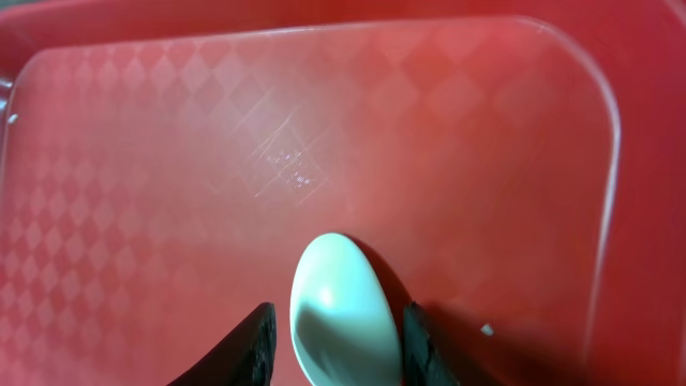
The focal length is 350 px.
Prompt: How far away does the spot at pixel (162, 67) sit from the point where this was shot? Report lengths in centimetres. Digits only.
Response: 14.3

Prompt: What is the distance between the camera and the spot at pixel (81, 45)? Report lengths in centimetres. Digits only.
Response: 16.3

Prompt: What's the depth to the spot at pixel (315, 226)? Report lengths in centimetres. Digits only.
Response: 11.2

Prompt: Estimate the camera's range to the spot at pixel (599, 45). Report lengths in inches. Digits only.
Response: 3.3

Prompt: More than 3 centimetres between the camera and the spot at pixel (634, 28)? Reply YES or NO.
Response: YES.

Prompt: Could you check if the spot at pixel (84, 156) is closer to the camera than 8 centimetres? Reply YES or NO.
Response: NO.

